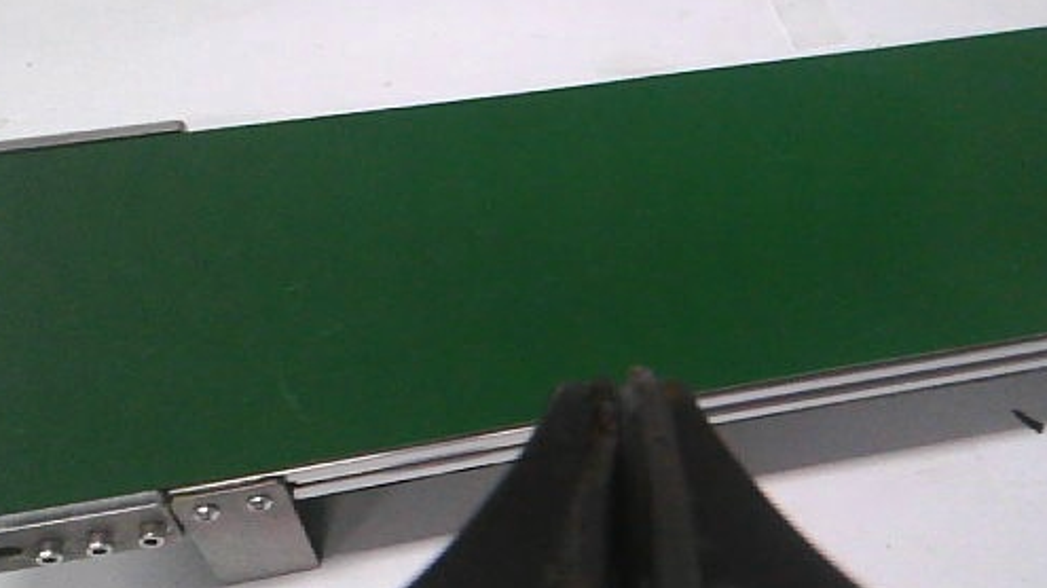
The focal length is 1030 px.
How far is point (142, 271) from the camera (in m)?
0.362
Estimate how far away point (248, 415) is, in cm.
32.9
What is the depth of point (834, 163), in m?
0.406
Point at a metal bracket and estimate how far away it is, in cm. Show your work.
Position in the image: (246, 529)
Endpoints: (194, 539), (300, 519)
Span in the image = √((300 − 194)² + (539 − 519)²) = 108 px
Physical span ≈ 3.3 cm
Distance = focal length × physical span / span in the image = 1030 × 3.3 / 108 = 31.5 cm
